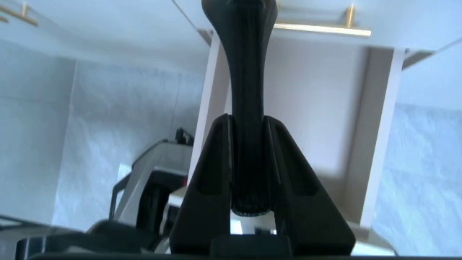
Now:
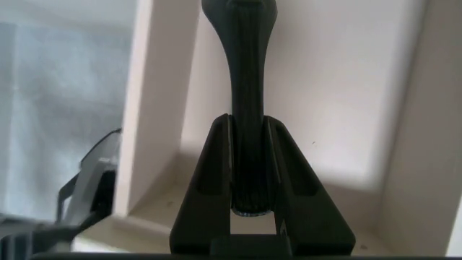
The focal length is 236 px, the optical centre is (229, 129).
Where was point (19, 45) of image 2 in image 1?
[76, 74]
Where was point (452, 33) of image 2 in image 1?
[373, 87]
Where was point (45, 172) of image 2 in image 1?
[91, 175]
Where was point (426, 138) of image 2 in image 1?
[363, 143]
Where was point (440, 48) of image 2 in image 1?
[369, 94]
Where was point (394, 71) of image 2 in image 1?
[350, 104]
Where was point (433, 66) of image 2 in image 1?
[367, 103]
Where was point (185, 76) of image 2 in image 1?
[223, 105]
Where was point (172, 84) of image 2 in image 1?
[217, 111]
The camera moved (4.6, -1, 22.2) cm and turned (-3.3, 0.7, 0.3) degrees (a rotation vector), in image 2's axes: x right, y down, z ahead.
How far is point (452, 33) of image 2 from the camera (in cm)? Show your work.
Same point in image 1: (373, 87)
Lens distortion: small
Corrected for the turn = (373, 87) rotated by (3.3, -0.7, -0.3) degrees = (371, 72)
Parallax in x = 371 - 452 = -81 px
Pixels from centre = 371 - 229 = 142 px
Depth = (focal length * move right - pixels from centre * move ahead) / parallax = (236 * 4.6 - 142 * 22.2) / (-81) = (1085.6 - 3152.4) / (-81) = -2066.8 / (-81) = 25.5 cm
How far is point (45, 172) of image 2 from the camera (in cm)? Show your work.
Same point in image 1: (91, 175)
Lens distortion: small
Corrected for the turn = (91, 175) rotated by (3.3, -0.7, -0.3) degrees = (89, 162)
Parallax in x = 89 - 45 = 44 px
Pixels from centre = 89 - 229 = -140 px
Depth = (focal length * move right - pixels from centre * move ahead) / parallax = (236 * 4.6 - (-140) * 22.2) / 44 = (1085.6 - (-3108)) / 44 = 4193.6 / 44 = 95.3 cm
